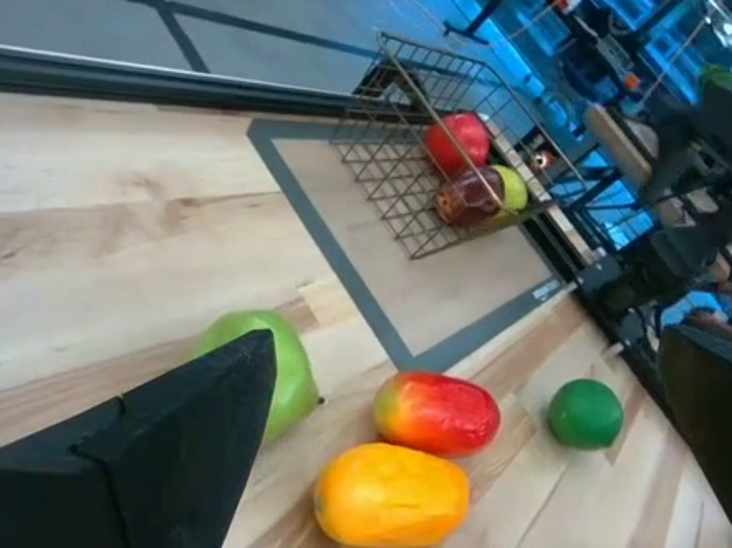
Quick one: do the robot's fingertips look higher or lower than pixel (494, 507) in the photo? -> higher
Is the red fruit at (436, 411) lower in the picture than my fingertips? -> yes
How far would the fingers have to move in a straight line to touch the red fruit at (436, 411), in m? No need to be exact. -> 0.27 m
